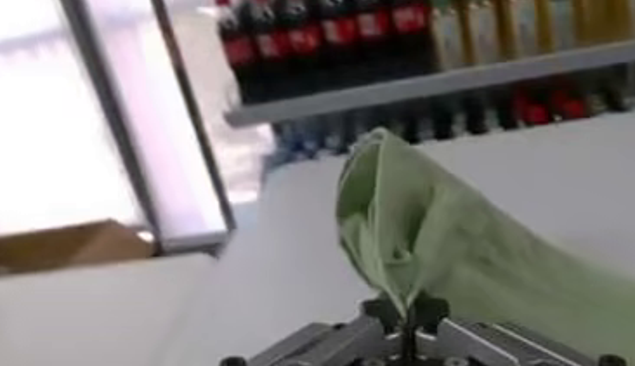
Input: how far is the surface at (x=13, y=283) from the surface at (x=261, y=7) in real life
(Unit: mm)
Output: 758 mm.
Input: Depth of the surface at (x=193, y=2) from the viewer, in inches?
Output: 66.1 in.
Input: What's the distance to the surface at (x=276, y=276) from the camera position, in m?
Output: 0.481 m.
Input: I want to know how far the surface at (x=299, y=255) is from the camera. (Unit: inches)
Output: 19.7 in.
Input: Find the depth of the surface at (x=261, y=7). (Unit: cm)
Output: 116.9 cm.
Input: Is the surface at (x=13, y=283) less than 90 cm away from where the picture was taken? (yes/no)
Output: Yes.
